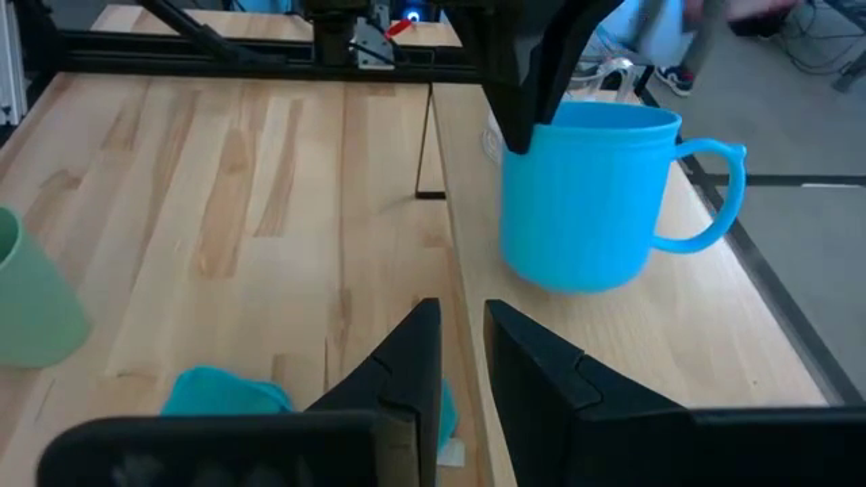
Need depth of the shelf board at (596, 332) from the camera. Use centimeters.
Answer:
25.6 centimetres
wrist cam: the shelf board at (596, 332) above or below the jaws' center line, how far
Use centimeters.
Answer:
down by 8.3 centimetres
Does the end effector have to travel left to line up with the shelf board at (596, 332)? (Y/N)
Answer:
N
